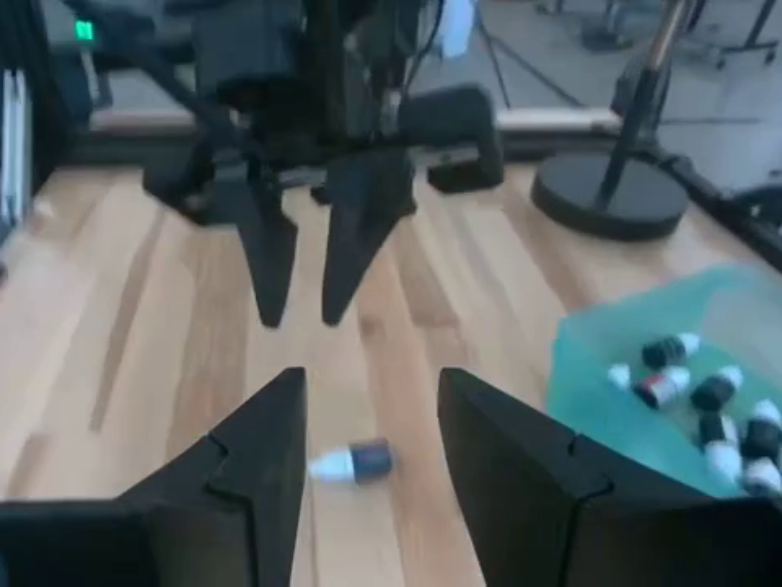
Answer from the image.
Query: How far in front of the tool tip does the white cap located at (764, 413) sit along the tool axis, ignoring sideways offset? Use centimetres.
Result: 19.4
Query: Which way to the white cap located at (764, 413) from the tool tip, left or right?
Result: right
